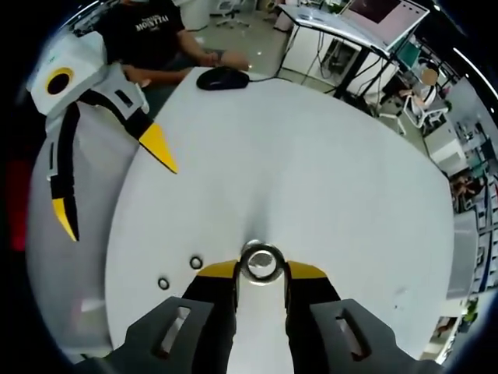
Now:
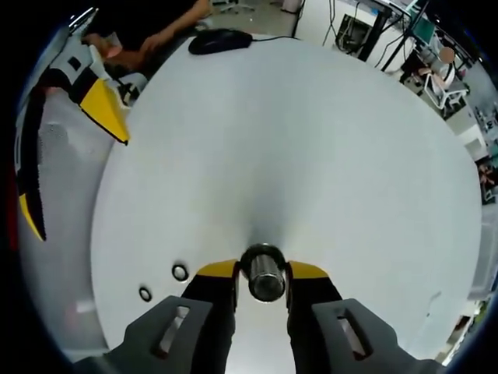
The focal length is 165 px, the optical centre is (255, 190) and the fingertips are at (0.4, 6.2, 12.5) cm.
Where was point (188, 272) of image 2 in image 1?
[202, 262]
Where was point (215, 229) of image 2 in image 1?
[223, 232]
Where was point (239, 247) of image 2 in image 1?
[240, 246]
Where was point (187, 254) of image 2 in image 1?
[200, 249]
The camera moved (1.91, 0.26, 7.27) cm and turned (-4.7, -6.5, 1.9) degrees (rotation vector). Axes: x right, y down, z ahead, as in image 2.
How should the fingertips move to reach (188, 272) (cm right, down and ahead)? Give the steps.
Same point in image 1: (202, 262)
Lens distortion: too large to triangulate
Depth ≈ 13.2 cm
Right of the camera ≈ -6.2 cm
Down from the camera ≈ 7.6 cm
Offset = (right, down, depth) - fingertips = (-6.2, 7.6, 13.2) - (0.4, 6.2, 12.5) = (-6.6, 1.4, 0.7) cm
Between the fingers? no
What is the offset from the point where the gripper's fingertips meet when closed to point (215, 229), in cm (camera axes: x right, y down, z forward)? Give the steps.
Same point in image 1: (223, 232)
Lens distortion: small
Without the rotation = (223, 232) rotated by (4.7, 6.5, -1.9) degrees = (244, 218)
Shift in x = 244 - 215 = 29 px
Pixels from centre = 244 - 255 = -11 px
Depth = (focal length * move right - pixels from centre * move ahead) / shift = (165 * 1.91 - (-11) * 7.27) / 29 = (315.15 - (-79.97)) / 29 = 395.12 / 29 = 13.6 cm
Right of the camera = (x - centre x) * depth / focal length = (215 - 255) * 13.6 / 165 = -3.3 cm
Down from the camera = (y - centre y) * depth / focal length = (229 - 190) * 13.6 / 165 = 3.2 cm
Offset = (right, down, depth) - fingertips = (-3.3, 3.2, 13.6) - (0.4, 6.2, 12.5) = (-3.7, -3.0, 1.1) cm
Between the fingers? no
